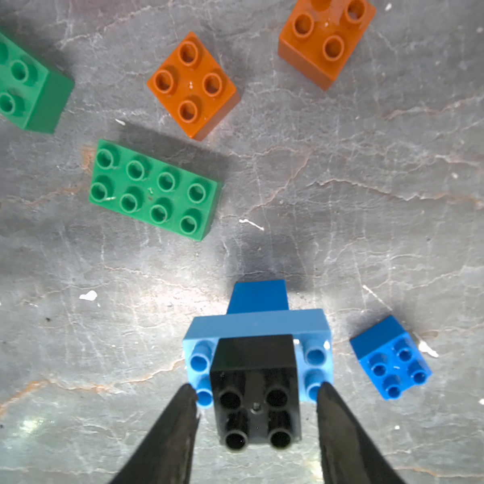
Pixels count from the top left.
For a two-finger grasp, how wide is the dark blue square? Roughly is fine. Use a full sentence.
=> The real-world width of the dark blue square is close to 0.03 meters.
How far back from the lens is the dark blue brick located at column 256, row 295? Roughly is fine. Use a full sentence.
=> The dark blue brick located at column 256, row 295 sits 0.15 meters from the camera.
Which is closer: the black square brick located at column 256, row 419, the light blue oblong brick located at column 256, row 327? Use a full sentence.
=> Looking at the black square brick located at column 256, row 419 and the light blue oblong brick located at column 256, row 327, what sits nearer the lens is the black square brick.
